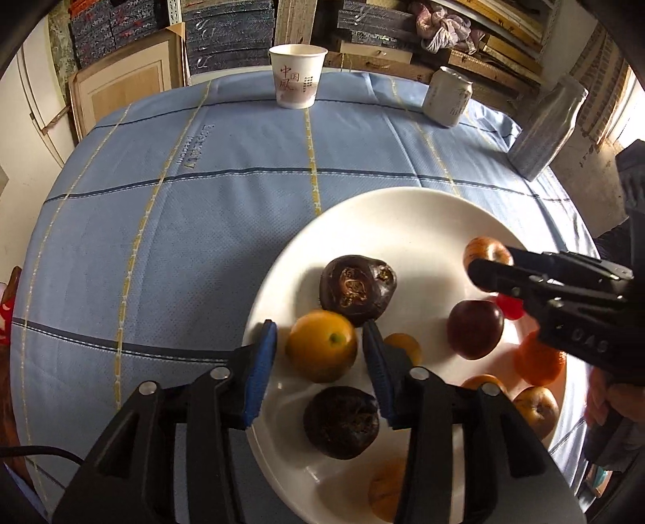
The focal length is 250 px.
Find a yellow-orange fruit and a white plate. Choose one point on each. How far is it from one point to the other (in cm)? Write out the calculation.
Yellow-orange fruit: pixel (322, 350), depth ≈ 10.5 cm
White plate: pixel (403, 217), depth ≈ 17.4 cm
Difference in the image plane ≈ 9.5 cm
Depth difference = 17.4 − 10.5 = 6.9 cm
Straight-line distance = √(difference in the image plane² + depth difference²) = √(9.5² + 6.9²) = 11.7 cm
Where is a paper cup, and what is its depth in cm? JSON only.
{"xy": [297, 76], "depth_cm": 23.4}
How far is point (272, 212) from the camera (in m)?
0.194
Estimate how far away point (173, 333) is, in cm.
14.3
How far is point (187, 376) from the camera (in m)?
0.132
